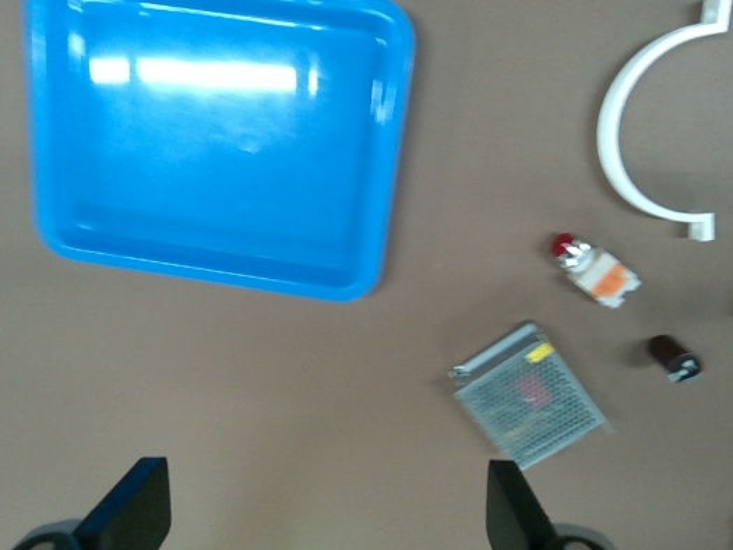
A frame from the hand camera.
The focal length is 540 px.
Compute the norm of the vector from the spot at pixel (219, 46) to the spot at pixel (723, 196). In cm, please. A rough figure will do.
47 cm

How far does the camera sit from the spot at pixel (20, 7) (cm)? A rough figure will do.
48 cm

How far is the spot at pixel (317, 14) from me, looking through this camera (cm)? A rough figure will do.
46 cm

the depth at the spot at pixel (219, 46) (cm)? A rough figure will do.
48 cm

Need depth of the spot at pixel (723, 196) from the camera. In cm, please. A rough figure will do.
49 cm

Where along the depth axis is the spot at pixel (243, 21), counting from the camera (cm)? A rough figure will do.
48 cm

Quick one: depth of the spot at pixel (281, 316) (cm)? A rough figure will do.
55 cm

